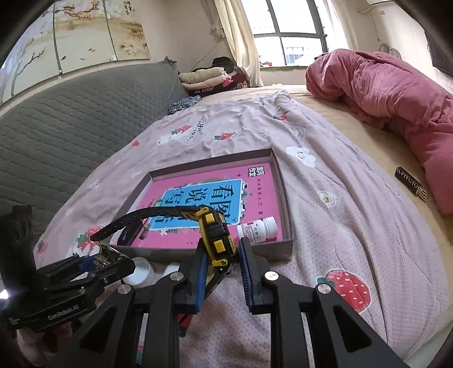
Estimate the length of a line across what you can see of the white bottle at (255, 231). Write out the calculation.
Actual size ≈ 4.6 cm
Edge pixels: (238, 236), (276, 226)
Size in the image = sqrt((276 - 238)^2 + (236 - 226)^2) = 39 px
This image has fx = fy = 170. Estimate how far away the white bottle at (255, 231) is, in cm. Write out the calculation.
Depth = focal length * actual size / size in the image = 170 * 4.6 / 39 = 20.1 cm
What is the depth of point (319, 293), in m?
0.061
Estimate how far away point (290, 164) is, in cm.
31.9
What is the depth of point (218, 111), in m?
0.774
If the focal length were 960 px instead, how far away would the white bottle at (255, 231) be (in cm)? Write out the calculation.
Depth = focal length * actual size / size in the image = 960 * 4.6 / 39 = 113.2 cm
